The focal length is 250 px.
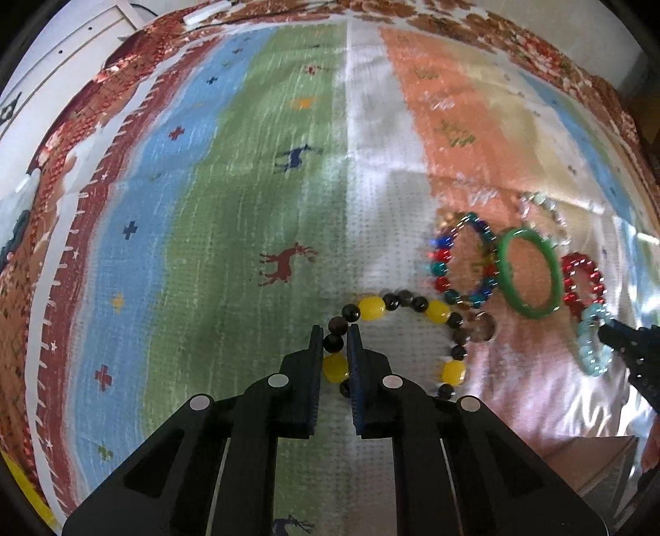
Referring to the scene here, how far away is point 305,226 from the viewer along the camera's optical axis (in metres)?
0.153

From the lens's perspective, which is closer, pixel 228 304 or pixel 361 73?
pixel 228 304

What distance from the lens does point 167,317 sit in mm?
130

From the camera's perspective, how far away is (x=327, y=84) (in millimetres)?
213

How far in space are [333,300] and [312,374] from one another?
0.061 m

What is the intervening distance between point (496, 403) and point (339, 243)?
14.3cm

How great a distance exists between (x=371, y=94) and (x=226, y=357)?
0.856 ft

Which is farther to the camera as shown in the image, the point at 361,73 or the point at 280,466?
the point at 361,73

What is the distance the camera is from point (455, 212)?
0.163m

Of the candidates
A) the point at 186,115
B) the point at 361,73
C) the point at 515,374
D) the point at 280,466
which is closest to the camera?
the point at 280,466

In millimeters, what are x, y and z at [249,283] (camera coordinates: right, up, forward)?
(-49, -6, 140)

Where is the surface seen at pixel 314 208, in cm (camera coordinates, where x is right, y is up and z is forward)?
(-1.2, 4.1, 15.8)

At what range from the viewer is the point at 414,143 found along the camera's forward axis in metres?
0.185

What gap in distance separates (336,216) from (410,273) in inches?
2.24

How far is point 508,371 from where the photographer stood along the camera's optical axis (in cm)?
12.7

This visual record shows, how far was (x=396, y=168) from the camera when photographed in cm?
17.3

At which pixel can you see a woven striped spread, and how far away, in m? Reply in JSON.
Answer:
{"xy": [256, 173], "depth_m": 0.167}

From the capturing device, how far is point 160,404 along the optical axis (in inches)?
4.29
